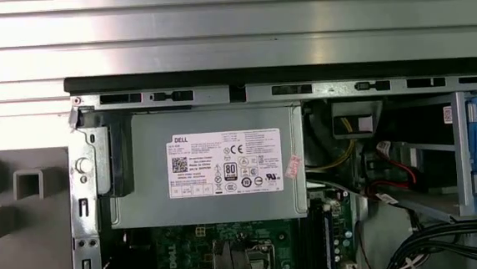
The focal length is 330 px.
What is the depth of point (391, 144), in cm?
30.8
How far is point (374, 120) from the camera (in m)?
0.230
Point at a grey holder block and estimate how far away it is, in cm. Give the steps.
Pixel: (38, 182)
Opposite edges: (13, 184), (61, 183)
Apparent size = √((61 − 13)² + (184 − 183)²) = 48 px
Physical size ≈ 4.8 cm
Depth = focal length × physical size / apparent size = 330 × 4.8 / 48 = 33.0 cm
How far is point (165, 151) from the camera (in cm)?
22.4
